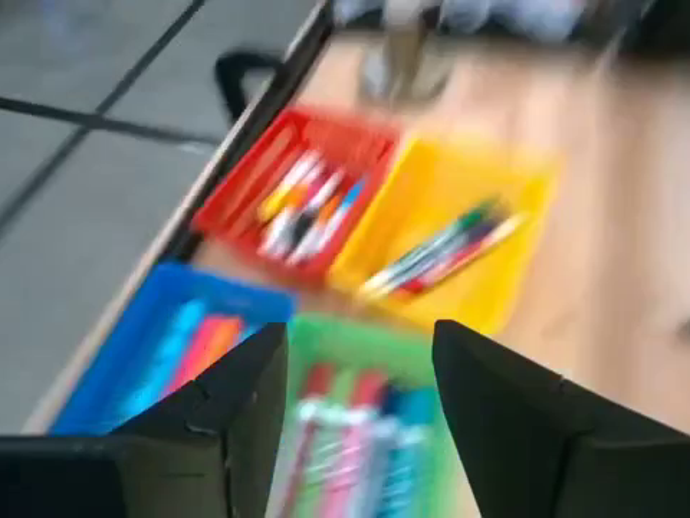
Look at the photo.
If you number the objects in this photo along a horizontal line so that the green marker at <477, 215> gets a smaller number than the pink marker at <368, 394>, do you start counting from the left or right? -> Right.
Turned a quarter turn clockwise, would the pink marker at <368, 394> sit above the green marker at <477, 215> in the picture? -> Yes.
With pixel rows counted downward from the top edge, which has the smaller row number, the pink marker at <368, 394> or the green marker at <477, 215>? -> The green marker.
